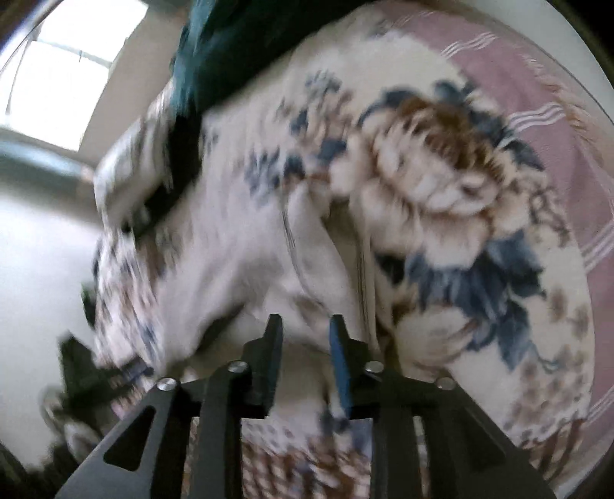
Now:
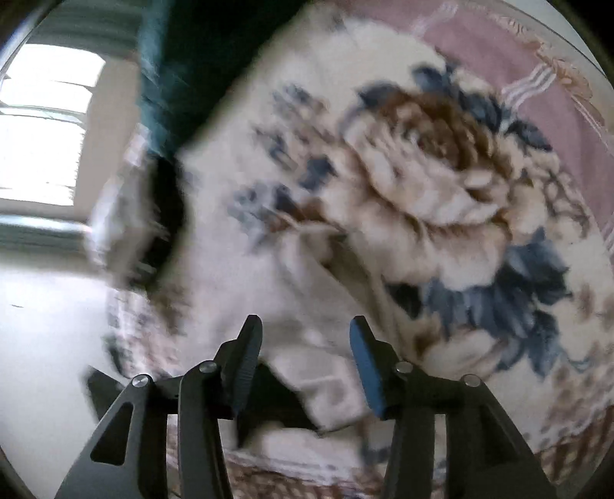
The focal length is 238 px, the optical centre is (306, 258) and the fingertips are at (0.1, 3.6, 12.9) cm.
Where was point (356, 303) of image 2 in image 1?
[343, 263]
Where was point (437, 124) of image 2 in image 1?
[446, 130]
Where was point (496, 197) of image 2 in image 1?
[485, 197]
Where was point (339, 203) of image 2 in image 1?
[345, 177]
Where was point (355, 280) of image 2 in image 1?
[346, 241]
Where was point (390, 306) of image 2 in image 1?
[375, 269]
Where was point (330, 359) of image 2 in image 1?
[310, 312]
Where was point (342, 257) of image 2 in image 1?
[339, 219]
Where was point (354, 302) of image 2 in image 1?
[341, 260]
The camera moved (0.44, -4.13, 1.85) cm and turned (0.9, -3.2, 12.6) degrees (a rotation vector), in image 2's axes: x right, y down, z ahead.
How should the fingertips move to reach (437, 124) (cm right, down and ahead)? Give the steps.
In image 1: (446, 130)
Lens distortion: too large to triangulate
Depth by eye ≈ 17.6 cm
Right of the camera ≈ 12.7 cm
Down from the camera ≈ -13.0 cm
From the fingertips = (right, down, depth) - fingertips = (12.7, -13.0, 17.6) - (0.1, 3.6, 12.9) = (12.6, -16.6, 4.7) cm
Is that point where the fingertips would close? no
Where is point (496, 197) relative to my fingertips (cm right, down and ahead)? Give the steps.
In image 1: (485, 197)
Lens distortion: too large to triangulate
Depth by eye ≈ 14.3 cm
Right of the camera ≈ 15.6 cm
Down from the camera ≈ -5.0 cm
From the fingertips = (right, down, depth) - fingertips = (15.6, -5.0, 14.3) - (0.1, 3.6, 12.9) = (15.5, -8.6, 1.4) cm
Is that point where the fingertips would close? no
